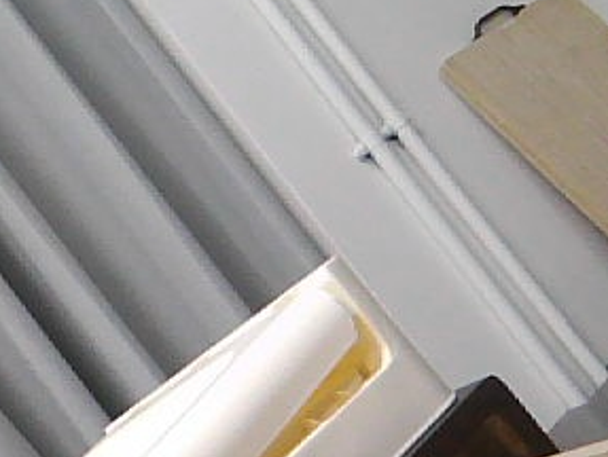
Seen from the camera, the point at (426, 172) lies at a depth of 45.3 in.
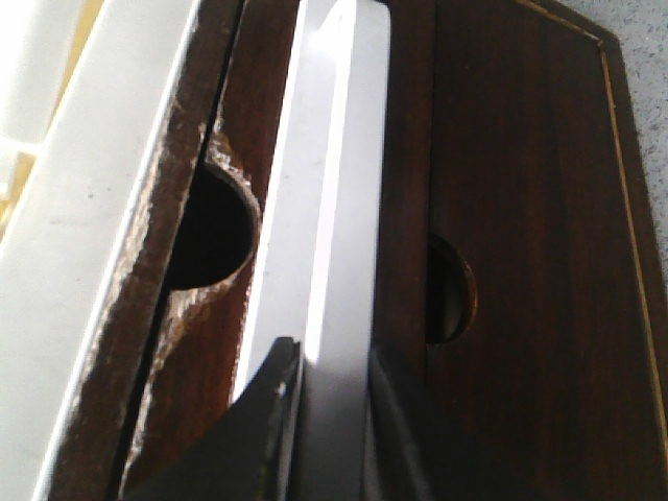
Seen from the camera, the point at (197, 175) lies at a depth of 6.1 in.
